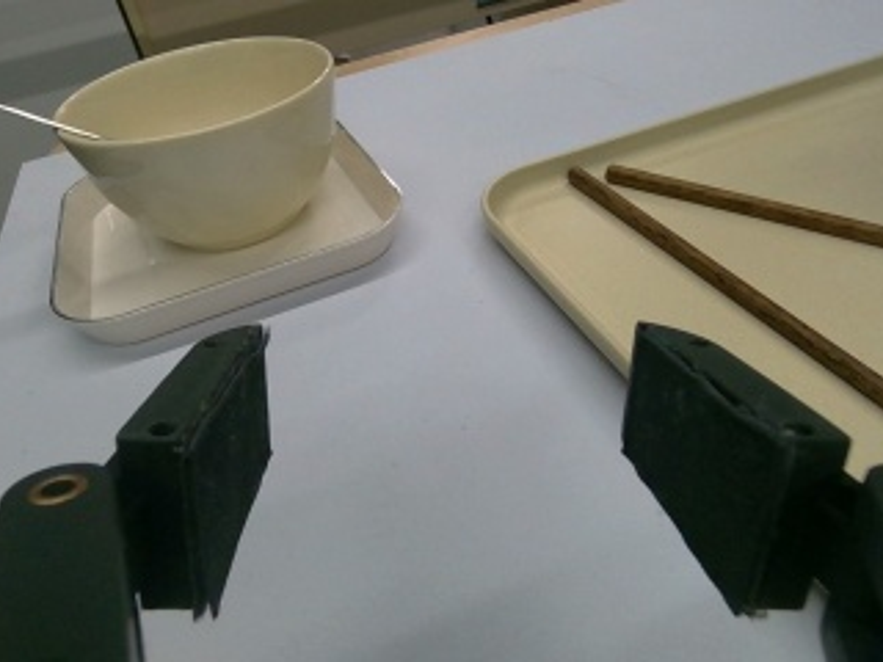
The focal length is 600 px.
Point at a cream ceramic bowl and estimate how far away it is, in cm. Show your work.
Pixel: (219, 169)
Edge pixels: (88, 175), (333, 120)
Apparent size = √((333 - 88)² + (175 - 120)²) = 251 px
Actual size ≈ 10.1 cm
Distance = focal length × actual size / apparent size = 600 × 10.1 / 251 = 24.1 cm
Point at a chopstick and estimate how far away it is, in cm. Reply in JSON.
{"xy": [867, 382], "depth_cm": 16.7}
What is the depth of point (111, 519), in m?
0.06
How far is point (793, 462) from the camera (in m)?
0.07
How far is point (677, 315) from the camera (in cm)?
20.5
